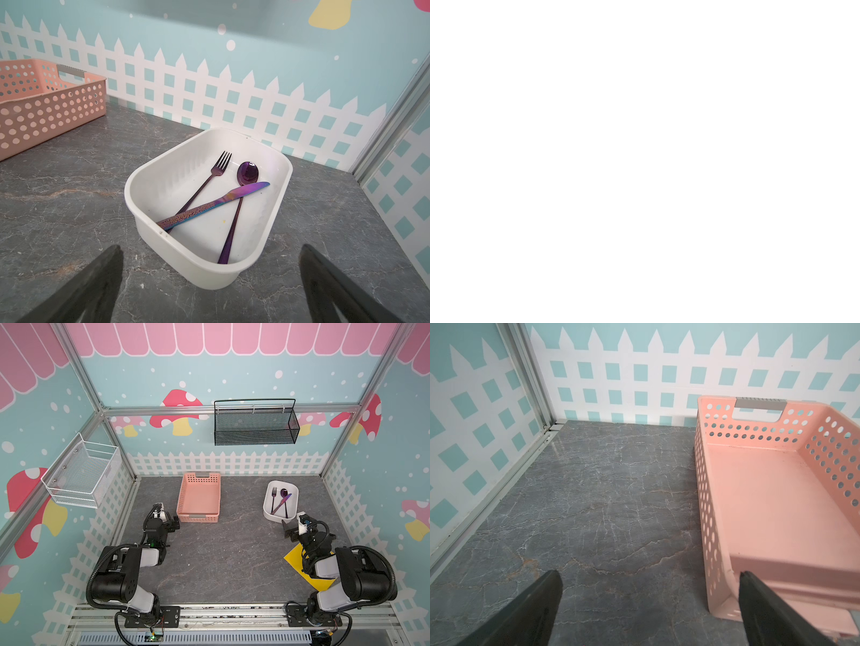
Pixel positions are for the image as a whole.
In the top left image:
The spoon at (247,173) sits 33.3 cm from the camera.
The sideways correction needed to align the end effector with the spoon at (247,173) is 7.1 cm to the right.
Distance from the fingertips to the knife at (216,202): 18.5 cm.
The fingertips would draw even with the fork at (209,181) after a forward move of 20.8 cm.
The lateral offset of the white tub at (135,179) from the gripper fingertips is 8.6 cm to the left.
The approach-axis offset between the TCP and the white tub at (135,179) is 11.9 cm.
